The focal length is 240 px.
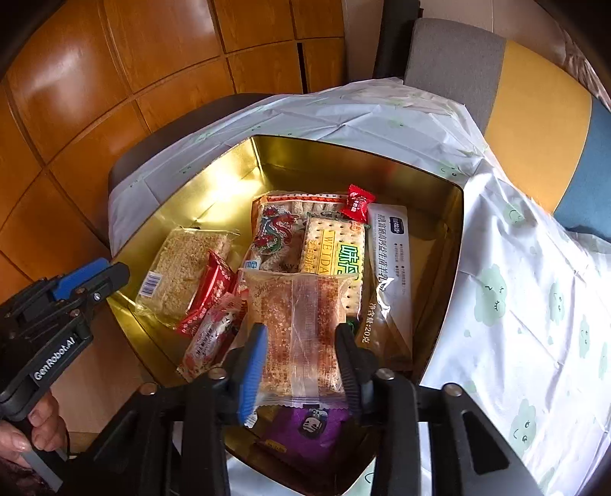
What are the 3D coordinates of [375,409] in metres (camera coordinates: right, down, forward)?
(0.026, 0.049, 0.067)

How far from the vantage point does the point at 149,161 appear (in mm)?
425

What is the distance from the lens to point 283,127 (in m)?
0.396

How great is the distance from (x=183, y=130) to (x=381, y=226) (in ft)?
1.968

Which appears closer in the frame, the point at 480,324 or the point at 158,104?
the point at 480,324

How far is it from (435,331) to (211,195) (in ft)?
0.926

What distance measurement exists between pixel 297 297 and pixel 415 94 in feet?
2.496

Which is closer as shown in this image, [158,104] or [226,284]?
[226,284]

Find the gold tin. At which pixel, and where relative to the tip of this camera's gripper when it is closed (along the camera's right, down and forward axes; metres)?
(439, 214), offset (0.150, -0.093, 0.089)

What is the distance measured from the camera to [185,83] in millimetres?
574

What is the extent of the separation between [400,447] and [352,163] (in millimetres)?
263

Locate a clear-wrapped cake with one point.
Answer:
(298, 324)

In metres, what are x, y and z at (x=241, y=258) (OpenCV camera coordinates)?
(-0.058, -0.008, 0.228)

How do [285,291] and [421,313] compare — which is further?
[421,313]

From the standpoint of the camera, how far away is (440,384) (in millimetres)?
141

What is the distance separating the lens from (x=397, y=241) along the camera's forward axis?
197 millimetres

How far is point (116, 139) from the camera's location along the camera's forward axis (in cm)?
51.8

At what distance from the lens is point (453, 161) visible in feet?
0.931

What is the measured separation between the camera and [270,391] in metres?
0.111
